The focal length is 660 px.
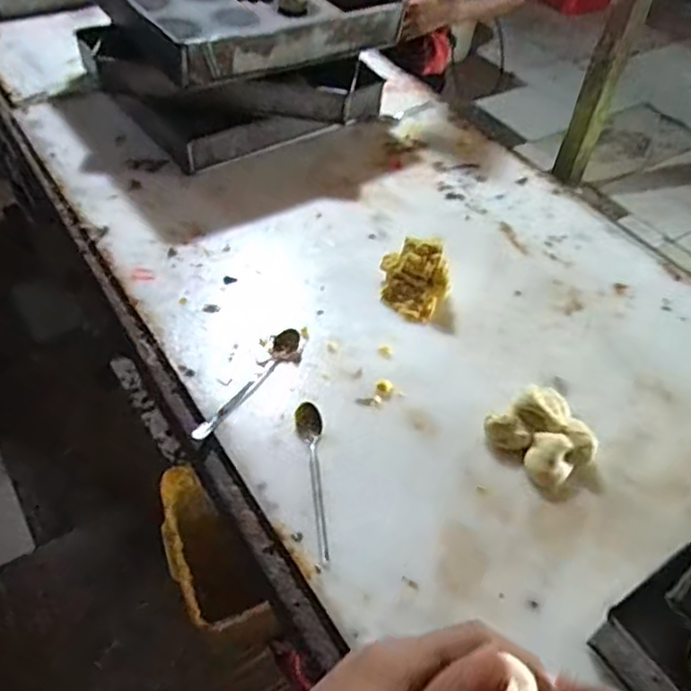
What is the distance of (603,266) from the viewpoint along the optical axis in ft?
3.204

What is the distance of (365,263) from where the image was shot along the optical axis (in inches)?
36.80

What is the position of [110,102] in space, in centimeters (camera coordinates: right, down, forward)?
(-38.1, -39.4, 107.0)

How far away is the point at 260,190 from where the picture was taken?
114.8cm

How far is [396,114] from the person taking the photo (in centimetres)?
122.9

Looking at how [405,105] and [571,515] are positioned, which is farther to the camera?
[405,105]

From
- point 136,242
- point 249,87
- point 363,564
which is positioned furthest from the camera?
point 249,87

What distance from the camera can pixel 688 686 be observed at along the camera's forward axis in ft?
1.896

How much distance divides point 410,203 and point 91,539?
1143 mm

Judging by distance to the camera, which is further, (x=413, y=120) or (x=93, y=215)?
(x=413, y=120)

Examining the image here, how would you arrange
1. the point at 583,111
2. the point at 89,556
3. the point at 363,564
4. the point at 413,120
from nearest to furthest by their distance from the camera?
the point at 363,564
the point at 413,120
the point at 89,556
the point at 583,111

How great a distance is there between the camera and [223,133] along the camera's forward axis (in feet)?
3.372

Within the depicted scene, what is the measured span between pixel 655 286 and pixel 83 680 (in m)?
1.345

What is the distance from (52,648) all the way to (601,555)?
50.01 inches

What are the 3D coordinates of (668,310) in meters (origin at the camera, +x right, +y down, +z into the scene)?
(0.455, -0.050, 0.930)

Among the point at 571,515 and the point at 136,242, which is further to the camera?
the point at 136,242

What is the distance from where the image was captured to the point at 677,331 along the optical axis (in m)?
0.896

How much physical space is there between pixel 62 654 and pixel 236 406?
102.7cm

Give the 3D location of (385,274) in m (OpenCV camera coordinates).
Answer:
(0.055, -0.098, 0.903)

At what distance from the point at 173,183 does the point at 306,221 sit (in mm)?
231

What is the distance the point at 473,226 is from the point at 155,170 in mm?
508

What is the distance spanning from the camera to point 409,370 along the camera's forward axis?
0.810 m

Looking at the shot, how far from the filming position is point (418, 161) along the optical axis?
44.33 inches
